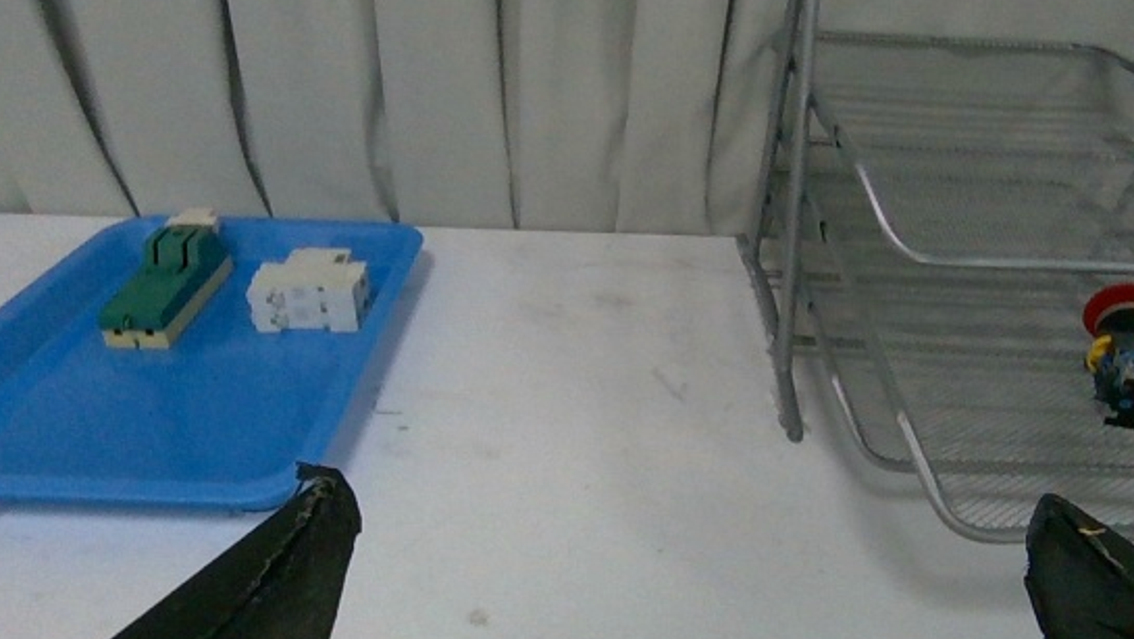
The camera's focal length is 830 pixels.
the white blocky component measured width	3.3 inches
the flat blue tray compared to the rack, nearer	The rack
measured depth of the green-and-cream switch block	23.5 inches
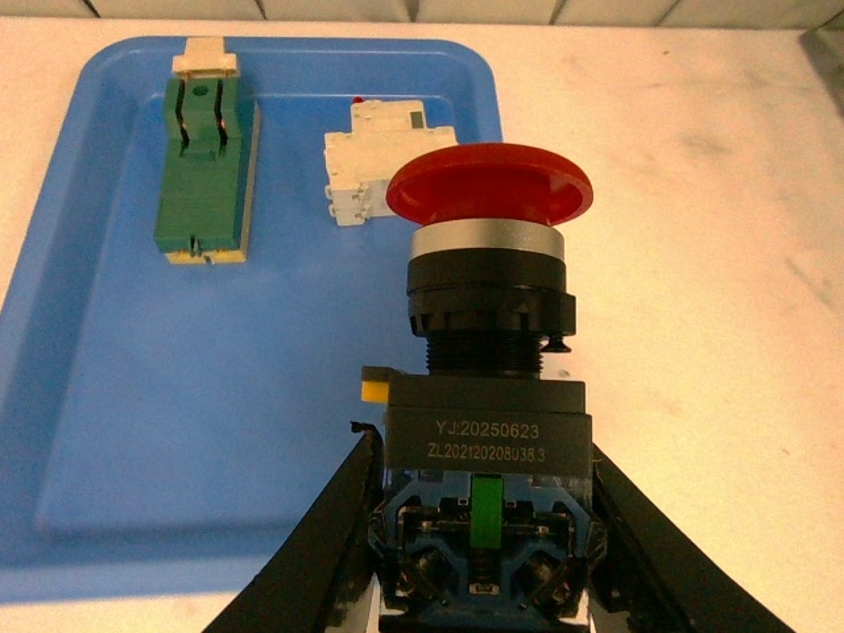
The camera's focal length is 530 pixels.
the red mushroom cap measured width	0.5 inches
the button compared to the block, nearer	The button
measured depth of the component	11.6 inches
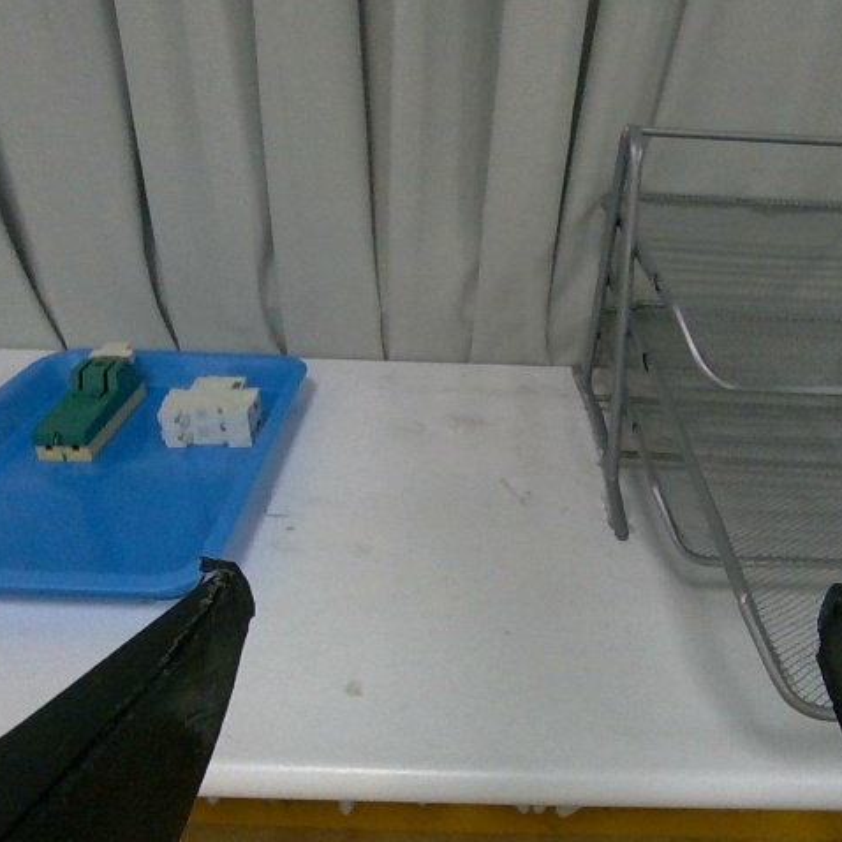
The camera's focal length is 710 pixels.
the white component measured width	3.3 inches
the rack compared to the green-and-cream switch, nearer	The rack
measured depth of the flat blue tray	20.1 inches
